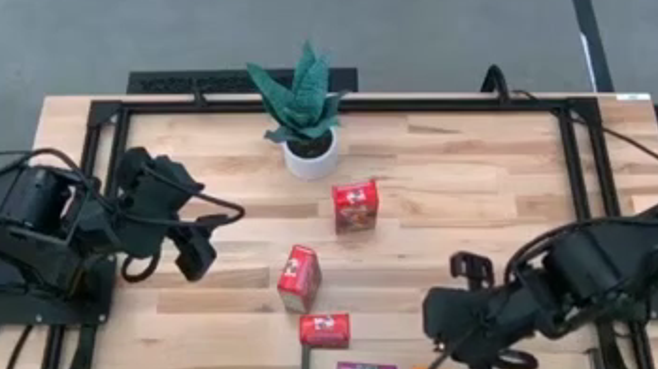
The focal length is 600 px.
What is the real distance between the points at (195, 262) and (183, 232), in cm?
4.6
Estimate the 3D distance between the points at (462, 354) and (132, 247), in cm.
38.1
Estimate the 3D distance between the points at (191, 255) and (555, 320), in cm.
40.8
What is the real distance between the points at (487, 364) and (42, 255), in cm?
64.5
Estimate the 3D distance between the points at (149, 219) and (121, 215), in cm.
3.1
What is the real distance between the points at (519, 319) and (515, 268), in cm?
4.9
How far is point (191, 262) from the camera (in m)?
0.71
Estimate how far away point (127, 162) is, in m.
0.76
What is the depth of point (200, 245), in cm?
71.1
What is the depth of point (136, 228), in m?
0.61
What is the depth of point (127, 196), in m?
0.70
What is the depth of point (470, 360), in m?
0.67
